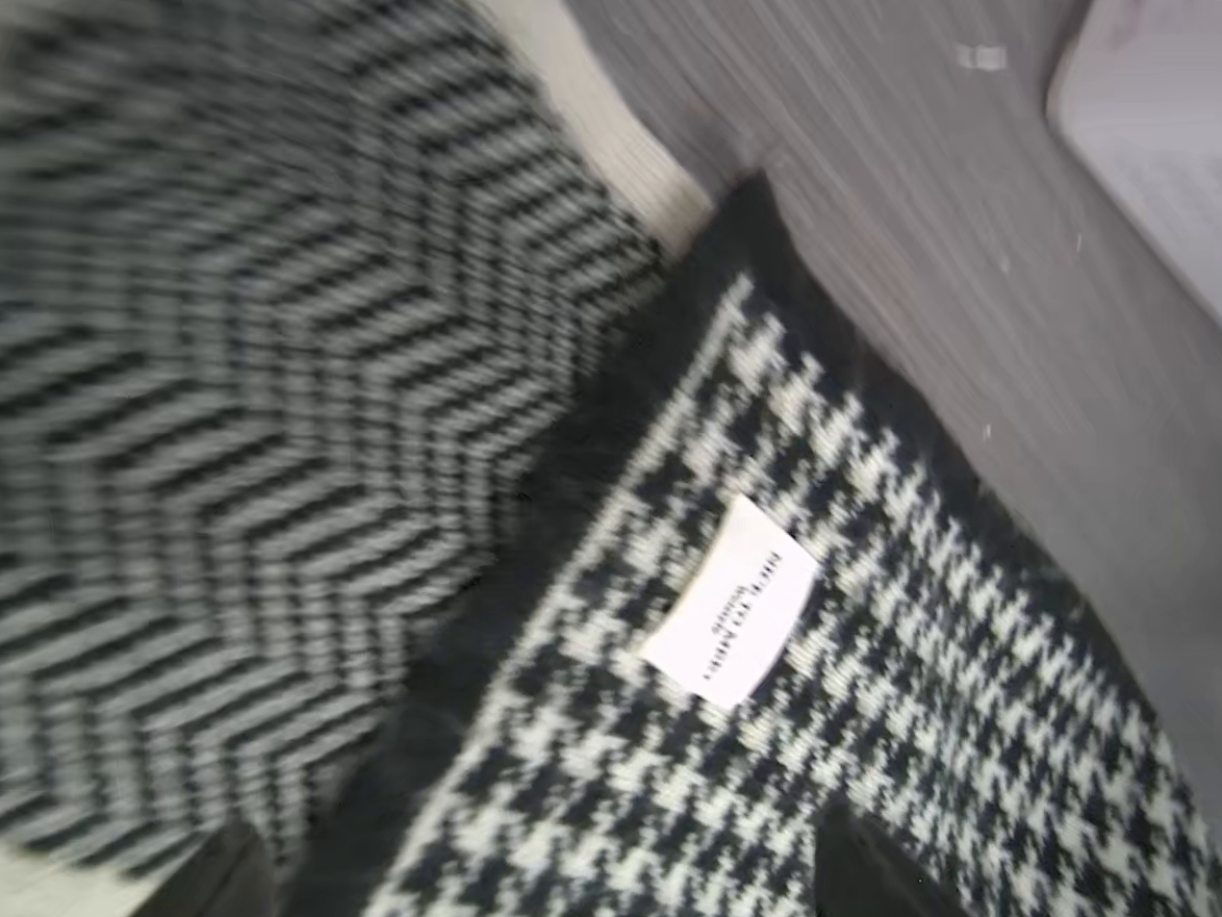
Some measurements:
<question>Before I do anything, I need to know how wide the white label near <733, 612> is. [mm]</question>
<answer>~49 millimetres</answer>
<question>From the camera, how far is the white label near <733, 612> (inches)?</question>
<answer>~7.6 inches</answer>
